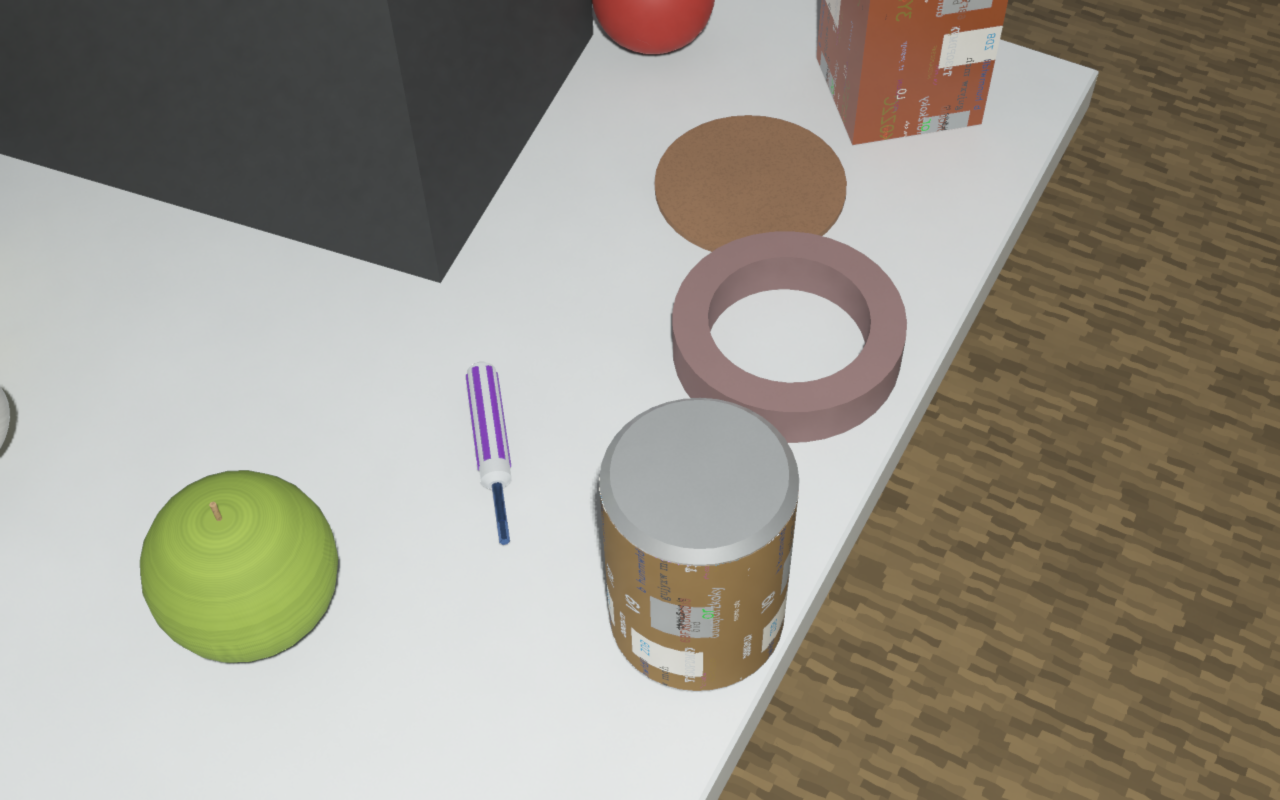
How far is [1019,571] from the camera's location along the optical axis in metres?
1.702

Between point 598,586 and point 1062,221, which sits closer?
point 598,586

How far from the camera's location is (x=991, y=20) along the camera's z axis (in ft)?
2.528

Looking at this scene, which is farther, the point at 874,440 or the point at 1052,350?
the point at 1052,350

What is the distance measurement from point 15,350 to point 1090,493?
1306 mm

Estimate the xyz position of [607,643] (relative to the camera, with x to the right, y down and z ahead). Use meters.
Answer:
(-0.014, 0.102, 0.649)

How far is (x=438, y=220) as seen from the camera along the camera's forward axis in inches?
29.32

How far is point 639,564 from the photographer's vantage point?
22.18 inches

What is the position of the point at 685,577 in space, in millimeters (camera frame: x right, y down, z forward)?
(16, 64, 557)

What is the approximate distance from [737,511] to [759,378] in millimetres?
153

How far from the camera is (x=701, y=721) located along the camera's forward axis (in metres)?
0.627

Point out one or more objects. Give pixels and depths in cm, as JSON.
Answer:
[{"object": "coaster", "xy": [748, 181], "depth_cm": 80.2}]

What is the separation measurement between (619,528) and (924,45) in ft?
1.136

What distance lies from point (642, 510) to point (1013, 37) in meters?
1.841

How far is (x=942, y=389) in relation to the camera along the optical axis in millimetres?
1853

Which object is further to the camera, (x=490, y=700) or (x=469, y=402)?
(x=469, y=402)

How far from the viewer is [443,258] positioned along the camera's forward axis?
764 millimetres

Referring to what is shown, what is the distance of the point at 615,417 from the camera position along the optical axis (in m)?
0.719
